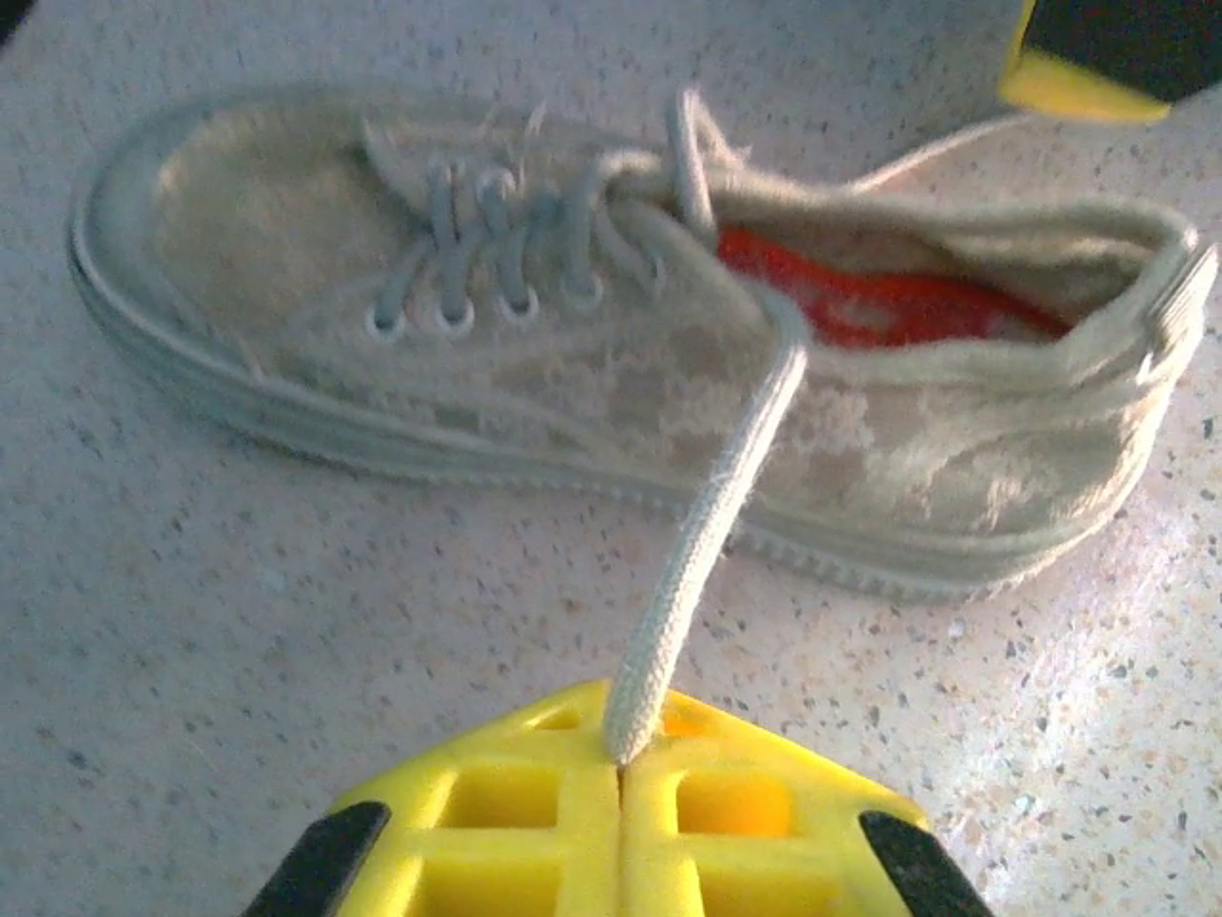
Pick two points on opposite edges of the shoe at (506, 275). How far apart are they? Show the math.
Real size ~ 22.7 cm
Edges: (93, 174), (1154, 433)
Size in the image = sqrt((1154 - 93)**2 + (433 - 174)**2) = 1092 px
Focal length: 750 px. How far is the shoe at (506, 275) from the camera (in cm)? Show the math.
Distance = focal length * real size / size in the image = 750 * 22.7 / 1092 = 15.6 cm
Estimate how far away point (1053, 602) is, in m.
0.183
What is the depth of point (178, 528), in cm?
19.9
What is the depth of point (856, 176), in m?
0.213
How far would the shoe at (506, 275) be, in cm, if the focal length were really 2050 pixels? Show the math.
Distance = focal length * real size / size in the image = 2050 * 22.7 / 1092 = 42.6 cm
